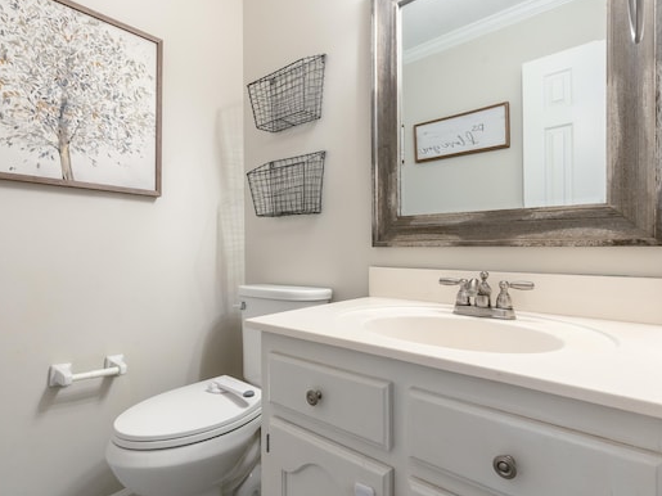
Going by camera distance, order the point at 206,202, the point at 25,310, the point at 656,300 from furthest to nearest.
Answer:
the point at 206,202, the point at 25,310, the point at 656,300

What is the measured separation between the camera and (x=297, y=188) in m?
1.52

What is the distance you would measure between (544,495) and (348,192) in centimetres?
106

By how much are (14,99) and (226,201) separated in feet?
2.68

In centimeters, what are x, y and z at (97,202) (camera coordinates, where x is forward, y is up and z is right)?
(129, 16, -84)

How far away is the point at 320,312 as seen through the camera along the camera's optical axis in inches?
38.2

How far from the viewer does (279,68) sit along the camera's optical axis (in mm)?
1642

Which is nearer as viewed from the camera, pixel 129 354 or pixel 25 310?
pixel 25 310

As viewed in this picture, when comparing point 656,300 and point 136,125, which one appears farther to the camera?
point 136,125

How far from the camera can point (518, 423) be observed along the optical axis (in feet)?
1.73

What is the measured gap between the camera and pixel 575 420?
1.61ft

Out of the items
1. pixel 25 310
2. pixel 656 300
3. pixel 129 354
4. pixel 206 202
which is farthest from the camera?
pixel 206 202

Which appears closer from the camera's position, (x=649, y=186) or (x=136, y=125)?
(x=649, y=186)

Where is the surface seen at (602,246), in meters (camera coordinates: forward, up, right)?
(0.91, 0.00, 0.65)

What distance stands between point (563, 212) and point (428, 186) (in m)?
0.38

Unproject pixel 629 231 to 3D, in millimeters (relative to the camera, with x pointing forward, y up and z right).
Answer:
(882, 36, 683)

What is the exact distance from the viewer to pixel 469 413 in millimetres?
570

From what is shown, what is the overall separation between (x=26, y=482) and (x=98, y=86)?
134 cm

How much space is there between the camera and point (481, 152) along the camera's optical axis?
1107mm

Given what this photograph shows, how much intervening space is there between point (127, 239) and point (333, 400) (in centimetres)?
107

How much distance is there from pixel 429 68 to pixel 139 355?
1.46m

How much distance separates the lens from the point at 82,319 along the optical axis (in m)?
1.25

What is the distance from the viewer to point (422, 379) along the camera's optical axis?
63cm
